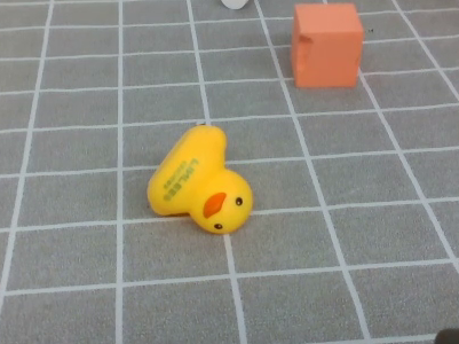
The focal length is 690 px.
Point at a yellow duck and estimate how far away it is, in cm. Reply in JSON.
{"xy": [191, 182], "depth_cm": 30.3}
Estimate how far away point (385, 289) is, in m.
0.30
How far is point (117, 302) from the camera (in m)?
0.29
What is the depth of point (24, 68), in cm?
43.5
